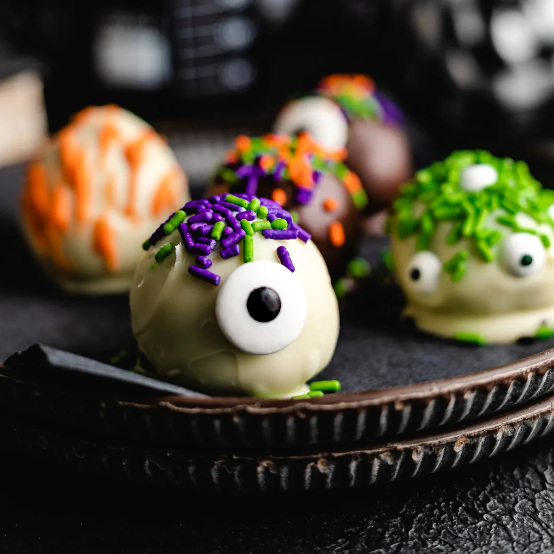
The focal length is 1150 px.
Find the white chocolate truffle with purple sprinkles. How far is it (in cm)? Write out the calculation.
Pixel: (233, 300)
Edge pixels: (152, 235), (322, 368)
Size in pixels = √((322 - 152)² + (368 - 235)²) = 216 px
True size ≈ 3.7 cm
Depth = focal length × true size / size in pixels = 1150 × 3.7 / 216 = 19.7 cm
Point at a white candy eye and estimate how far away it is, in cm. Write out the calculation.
Pixel: (261, 307)
Edge pixels: (252, 352), (271, 262)
Size in pixels = √((271 - 252)² + (352 - 262)²) = 92 px
True size ≈ 1.6 cm
Depth = focal length × true size / size in pixels = 1150 × 1.6 / 92 = 20.0 cm
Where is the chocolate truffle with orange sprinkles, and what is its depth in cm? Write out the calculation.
Pixel: (99, 198)
Edge pixels: (63, 286), (134, 115)
Size in pixels = √((134 - 63)² + (286 - 115)²) = 185 px
True size ≈ 4.1 cm
Depth = focal length × true size / size in pixels = 1150 × 4.1 / 185 = 25.5 cm
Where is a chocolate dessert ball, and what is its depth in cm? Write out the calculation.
Pixel: (300, 189)
Edge pixels: (235, 141), (361, 233)
Size in pixels = √((361 - 235)² + (233 - 141)²) = 156 px
True size ≈ 3.3 cm
Depth = focal length × true size / size in pixels = 1150 × 3.3 / 156 = 24.3 cm
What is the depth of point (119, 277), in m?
0.260
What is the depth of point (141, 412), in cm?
18.1
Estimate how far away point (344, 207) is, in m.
0.249
